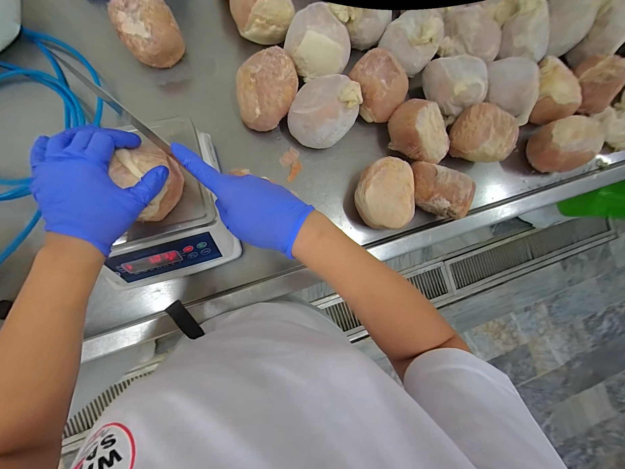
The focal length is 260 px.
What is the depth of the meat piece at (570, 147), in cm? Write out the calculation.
Edges: (526, 158), (603, 129)
Physical span ~ 19.8 cm
Apparent span = sqrt((603 - 526)**2 + (158 - 129)**2) = 82 px
Distance = focal length * physical span / apparent span = 260 * 19.8 / 82 = 62.8 cm
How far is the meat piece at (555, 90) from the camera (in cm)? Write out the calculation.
Edges: (549, 55), (549, 123)
Physical span ~ 16.1 cm
Apparent span = 123 - 55 = 68 px
Distance = focal length * physical span / apparent span = 260 * 16.1 / 68 = 61.6 cm
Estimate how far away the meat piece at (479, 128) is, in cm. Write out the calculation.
Edges: (449, 132), (519, 132)
Physical span ~ 15.3 cm
Apparent span = 519 - 449 = 70 px
Distance = focal length * physical span / apparent span = 260 * 15.3 / 70 = 56.8 cm
